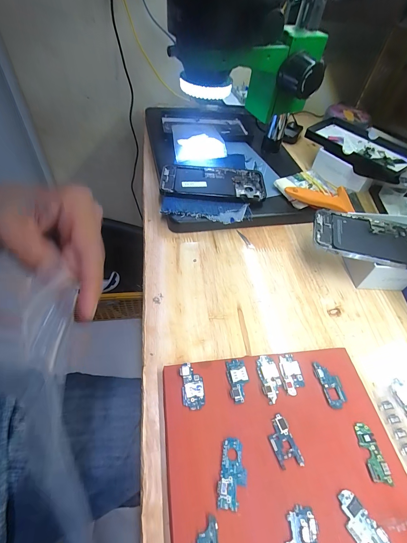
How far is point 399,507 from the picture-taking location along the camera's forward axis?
21.3 centimetres

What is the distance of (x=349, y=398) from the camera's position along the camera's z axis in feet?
0.856

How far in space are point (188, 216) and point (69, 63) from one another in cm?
43.3

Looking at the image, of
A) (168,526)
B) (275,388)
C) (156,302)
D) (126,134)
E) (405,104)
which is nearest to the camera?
(168,526)

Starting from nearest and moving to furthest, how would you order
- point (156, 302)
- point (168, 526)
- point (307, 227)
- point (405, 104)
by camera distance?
point (168, 526), point (156, 302), point (307, 227), point (405, 104)

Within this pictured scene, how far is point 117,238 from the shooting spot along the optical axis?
935mm

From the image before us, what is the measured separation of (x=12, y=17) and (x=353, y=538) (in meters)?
0.911

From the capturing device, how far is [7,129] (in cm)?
87.8

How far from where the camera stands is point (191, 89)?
1.144ft

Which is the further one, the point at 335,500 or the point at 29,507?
the point at 29,507

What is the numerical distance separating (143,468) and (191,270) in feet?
0.682

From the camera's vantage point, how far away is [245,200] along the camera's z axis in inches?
15.68

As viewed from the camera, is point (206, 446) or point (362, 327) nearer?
point (206, 446)

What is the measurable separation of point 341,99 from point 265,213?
1.614 ft

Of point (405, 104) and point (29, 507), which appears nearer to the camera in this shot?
point (29, 507)

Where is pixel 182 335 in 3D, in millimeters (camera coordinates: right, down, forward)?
(-23, 68, 293)

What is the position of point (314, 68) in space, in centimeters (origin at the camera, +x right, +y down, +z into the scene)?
(13.7, -25.0, 33.8)

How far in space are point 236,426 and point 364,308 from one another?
0.710ft

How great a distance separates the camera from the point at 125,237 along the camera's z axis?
3.093ft

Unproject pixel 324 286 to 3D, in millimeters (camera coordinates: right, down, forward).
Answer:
(156, 19, 353)

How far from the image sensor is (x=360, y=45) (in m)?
0.543

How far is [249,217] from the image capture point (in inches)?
15.34
